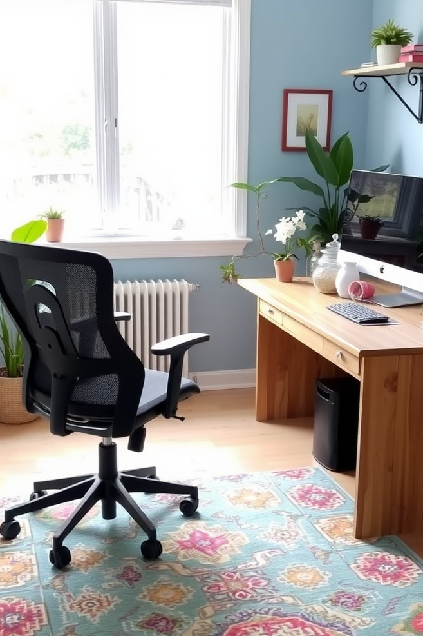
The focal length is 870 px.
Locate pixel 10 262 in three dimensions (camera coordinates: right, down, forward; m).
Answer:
(-0.63, -0.17, 2.76)

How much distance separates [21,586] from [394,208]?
1960 millimetres

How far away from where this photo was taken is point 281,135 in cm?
445

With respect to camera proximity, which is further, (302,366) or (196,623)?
(302,366)

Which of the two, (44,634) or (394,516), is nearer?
(44,634)

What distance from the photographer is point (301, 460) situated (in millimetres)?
3664

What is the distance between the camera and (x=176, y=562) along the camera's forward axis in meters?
2.78

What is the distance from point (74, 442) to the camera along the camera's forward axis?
3866 mm

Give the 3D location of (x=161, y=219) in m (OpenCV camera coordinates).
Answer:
(-0.25, -0.50, 4.45)

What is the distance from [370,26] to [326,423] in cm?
213

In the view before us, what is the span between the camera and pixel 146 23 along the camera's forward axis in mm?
4243

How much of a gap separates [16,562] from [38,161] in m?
2.13

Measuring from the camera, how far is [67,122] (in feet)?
13.9

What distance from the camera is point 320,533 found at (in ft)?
9.80

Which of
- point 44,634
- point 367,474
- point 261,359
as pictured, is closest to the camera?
point 44,634

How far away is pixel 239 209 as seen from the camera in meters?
4.47

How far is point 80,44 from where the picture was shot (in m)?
4.19

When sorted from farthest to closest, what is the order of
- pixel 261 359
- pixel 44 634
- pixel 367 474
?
pixel 261 359 → pixel 367 474 → pixel 44 634

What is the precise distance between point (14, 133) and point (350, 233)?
5.51 ft

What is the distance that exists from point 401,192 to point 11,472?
190cm

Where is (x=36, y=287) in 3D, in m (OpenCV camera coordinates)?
(-0.52, -0.09, 2.61)

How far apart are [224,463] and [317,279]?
34.3 inches
